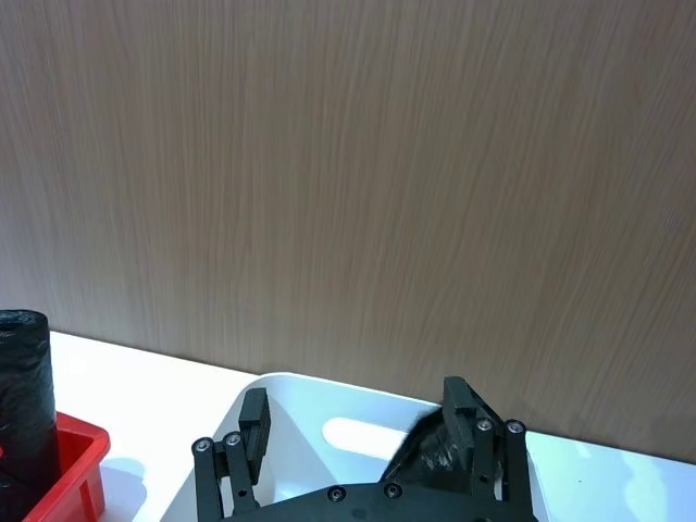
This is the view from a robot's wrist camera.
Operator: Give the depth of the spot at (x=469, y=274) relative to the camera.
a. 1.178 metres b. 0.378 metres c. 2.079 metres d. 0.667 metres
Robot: b. 0.378 metres
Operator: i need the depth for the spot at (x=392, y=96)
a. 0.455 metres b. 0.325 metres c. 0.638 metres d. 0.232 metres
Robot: b. 0.325 metres
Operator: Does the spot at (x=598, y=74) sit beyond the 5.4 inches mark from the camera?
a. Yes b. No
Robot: a. Yes
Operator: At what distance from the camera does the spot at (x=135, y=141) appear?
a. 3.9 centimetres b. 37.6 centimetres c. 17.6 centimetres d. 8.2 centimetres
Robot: b. 37.6 centimetres
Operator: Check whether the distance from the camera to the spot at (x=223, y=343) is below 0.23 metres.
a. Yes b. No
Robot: b. No
